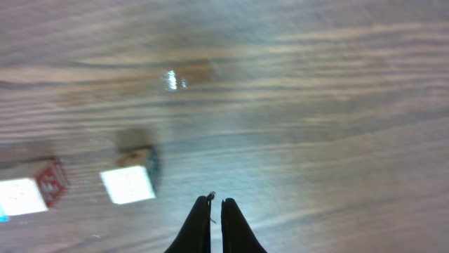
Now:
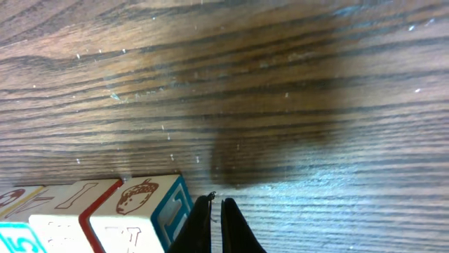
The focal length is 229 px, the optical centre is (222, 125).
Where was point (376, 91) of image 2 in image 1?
[193, 109]
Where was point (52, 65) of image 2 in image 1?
[11, 87]
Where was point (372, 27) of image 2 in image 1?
[188, 84]
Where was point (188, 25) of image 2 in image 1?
[106, 74]
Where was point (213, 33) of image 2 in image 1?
[119, 79]
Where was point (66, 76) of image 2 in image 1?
[22, 94]
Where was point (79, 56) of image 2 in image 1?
[34, 83]
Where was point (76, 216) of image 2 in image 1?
[31, 178]
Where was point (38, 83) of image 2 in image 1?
out of view
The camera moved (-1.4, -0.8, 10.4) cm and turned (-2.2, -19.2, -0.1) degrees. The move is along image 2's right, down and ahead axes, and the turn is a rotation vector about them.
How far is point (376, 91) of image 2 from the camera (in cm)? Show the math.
Match in image 1: (193, 109)
Lens distortion: small
With the camera's turn undone = (193, 109) rotated by (2.2, 19.2, 0.1) degrees = (271, 100)
Shift in x = 271 - 376 = -105 px
Pixels from centre = 271 - 222 = 49 px
Depth = (focal length * move right - pixels from centre * move ahead) / shift = (229 * (-1.4) - 49 * 10.4) / (-105) = (-320.6 - 509.6) / (-105) = -830.2 / (-105) = 7.9 cm
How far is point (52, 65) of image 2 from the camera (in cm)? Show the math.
Match in image 1: (11, 87)
Lens distortion: small
With the camera's turn undone = (11, 87) rotated by (2.2, 19.2, 0.1) degrees = (122, 86)
Shift in x = 122 - 52 = 70 px
Pixels from centre = 122 - 222 = -100 px
Depth = (focal length * move right - pixels from centre * move ahead) / shift = (229 * (-1.4) - (-100) * 10.4) / 70 = (-320.6 - (-1040)) / 70 = 719.4 / 70 = 10.3 cm
